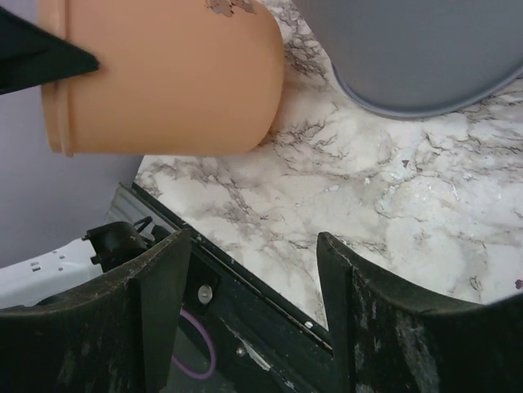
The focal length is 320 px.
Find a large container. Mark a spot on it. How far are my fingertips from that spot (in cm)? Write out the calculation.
Where the fingertips would meet: pixel (251, 241), depth: about 14.9 cm
Large container: pixel (188, 82), depth: about 33.3 cm
Ahead = object depth - fingertip depth = 33.3 - 14.9 = 18.4 cm
Right of the fingertips: about -7.3 cm
Down from the fingertips: about -14.1 cm
Straight-line distance = sqrt(ahead^2 + right^2 + down^2) = sqrt(18.4^2 + (-7.3)^2 + (-14.1)^2) = 24.3 cm
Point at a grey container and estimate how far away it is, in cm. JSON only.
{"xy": [409, 59], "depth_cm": 28.0}
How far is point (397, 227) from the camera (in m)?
0.345
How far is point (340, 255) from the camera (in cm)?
11.0
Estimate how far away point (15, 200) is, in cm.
60.0
